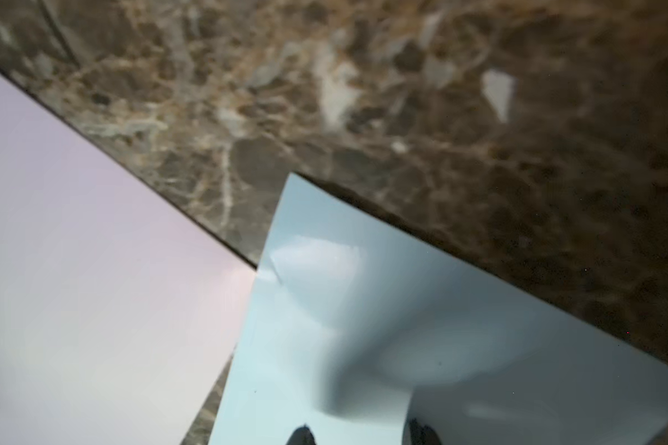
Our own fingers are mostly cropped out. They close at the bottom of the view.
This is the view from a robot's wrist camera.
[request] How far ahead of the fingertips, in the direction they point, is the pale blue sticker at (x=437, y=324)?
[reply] 0.5 cm.
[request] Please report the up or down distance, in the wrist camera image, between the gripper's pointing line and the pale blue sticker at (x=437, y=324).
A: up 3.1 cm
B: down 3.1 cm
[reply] A
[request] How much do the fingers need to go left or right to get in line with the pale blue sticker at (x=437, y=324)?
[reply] Right 1.7 cm.
